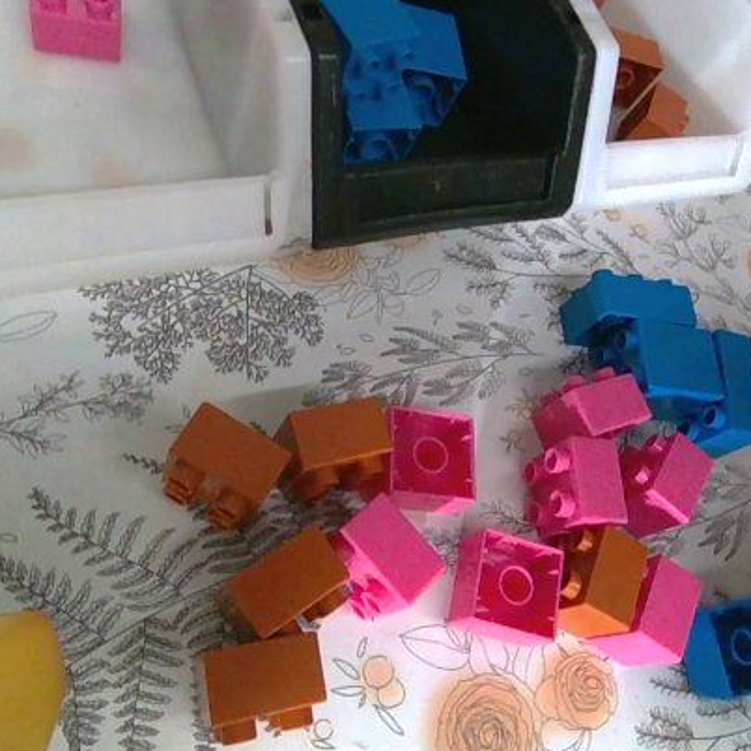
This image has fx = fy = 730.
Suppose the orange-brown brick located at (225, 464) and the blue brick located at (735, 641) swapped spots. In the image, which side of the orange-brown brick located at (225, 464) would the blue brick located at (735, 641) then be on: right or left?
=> left
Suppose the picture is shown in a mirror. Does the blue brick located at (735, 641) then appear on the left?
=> yes
